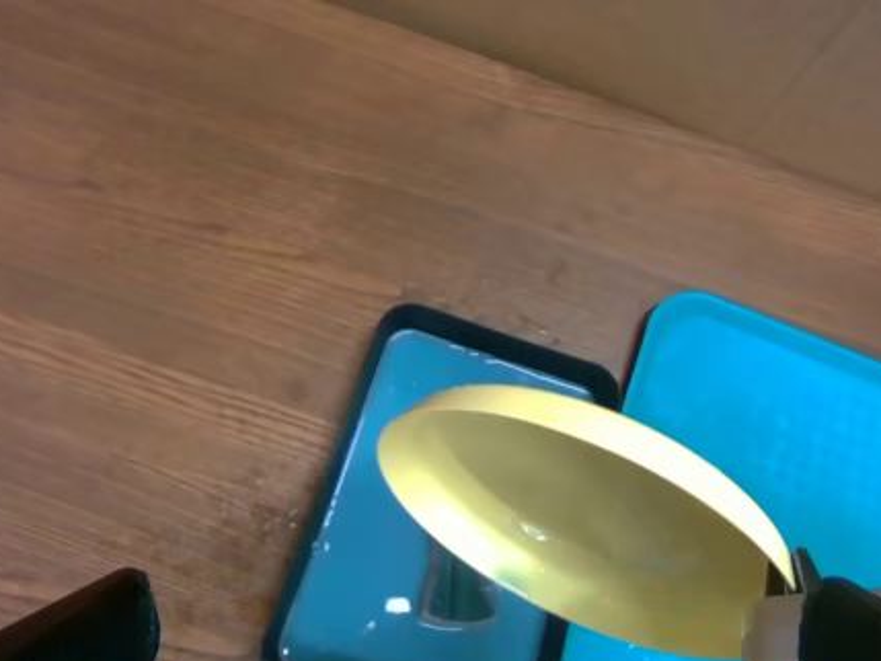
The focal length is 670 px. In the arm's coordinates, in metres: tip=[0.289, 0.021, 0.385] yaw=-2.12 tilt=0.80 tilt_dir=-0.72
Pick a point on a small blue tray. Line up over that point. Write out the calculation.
Small blue tray: pixel (335, 596)
Going straight down, the gripper lands at: (376, 599)
Offset right in the image ≈ -0.028 m
Offset up in the image ≈ 0.002 m
Image right, in the arm's axes = (cos(yaw), sin(yaw)) = (cos(-2.12), sin(-2.12)) = (-0.522, -0.853)
Image up, in the arm's axes = (-sin(yaw), cos(yaw)) = (0.853, -0.522)
Move = offset right · image right + offset up · image up = -0.028 · (-0.522, -0.853) + 0.002 · (0.853, -0.522) = (0.016, 0.023) m
Target = tip + move = (0.289, 0.021) + (0.016, 0.023) = (0.305, 0.044) m
Distance to move = √(0.016² + 0.023²) = 0.028 m
Lined up before moving (within 0.02 m)? 0.028 ≥ 0.02, so no
